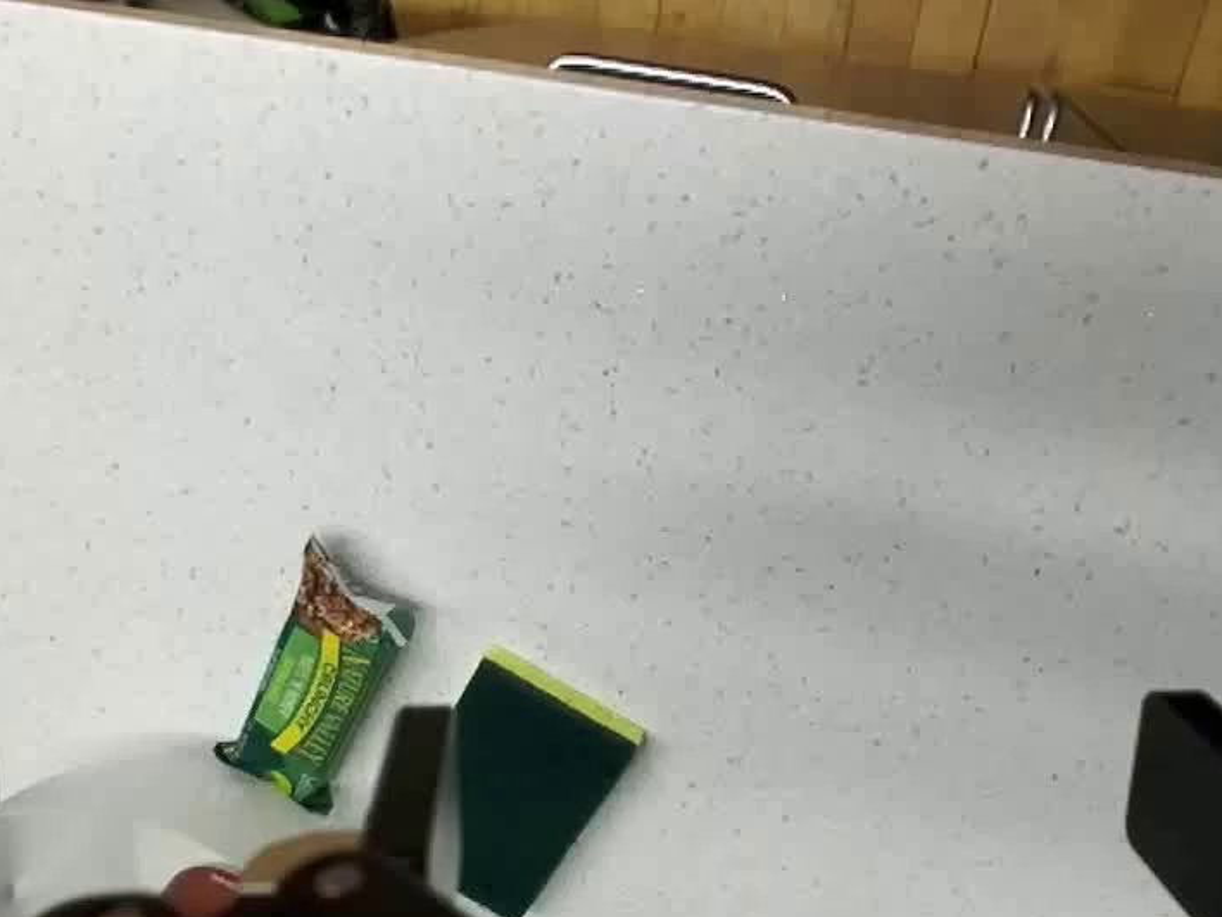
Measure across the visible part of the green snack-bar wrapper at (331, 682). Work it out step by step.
Actual span ≈ 4.3 cm
Edges: (272, 655), (369, 700)
Apparent span = sqrt((369 - 272)^2 + (700 - 655)^2) = 107 px
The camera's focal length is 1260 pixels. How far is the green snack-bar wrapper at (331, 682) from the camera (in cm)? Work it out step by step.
Distance from the camera = focal length * actual span / apparent span = 1260 * 4.3 / 107 = 50.6 cm
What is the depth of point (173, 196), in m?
0.448
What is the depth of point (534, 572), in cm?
48.1
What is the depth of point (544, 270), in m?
0.428
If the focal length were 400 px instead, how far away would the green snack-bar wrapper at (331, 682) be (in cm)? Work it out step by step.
Distance from the camera = focal length * actual span / apparent span = 400 * 4.3 / 107 = 16.1 cm
